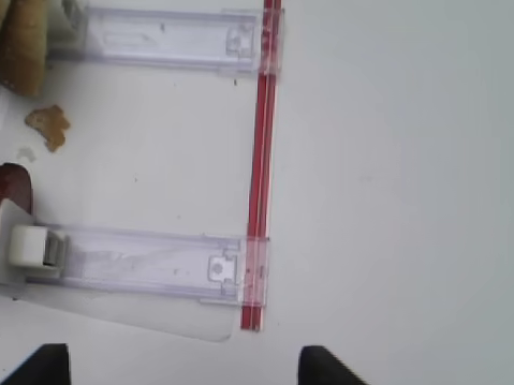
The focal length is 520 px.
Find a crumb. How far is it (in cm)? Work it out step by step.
Position in the image: (49, 122)
Edge pixels: (37, 109), (65, 141)
Size in pixels = √((65 − 37)² + (141 − 109)²) = 43 px
True size ≈ 2.5 cm
Distance from the camera = focal length × true size / size in pixels = 520 × 2.5 / 43 = 30.2 cm
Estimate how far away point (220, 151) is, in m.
0.30
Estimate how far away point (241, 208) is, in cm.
29.1
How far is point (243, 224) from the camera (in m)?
0.29
